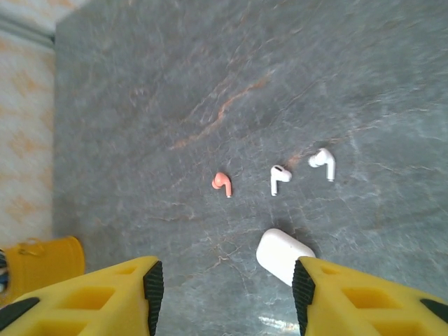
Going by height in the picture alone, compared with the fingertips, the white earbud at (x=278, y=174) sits higher.
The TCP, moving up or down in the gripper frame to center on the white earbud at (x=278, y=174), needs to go 6.3 cm down.
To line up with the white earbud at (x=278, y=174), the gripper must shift right.
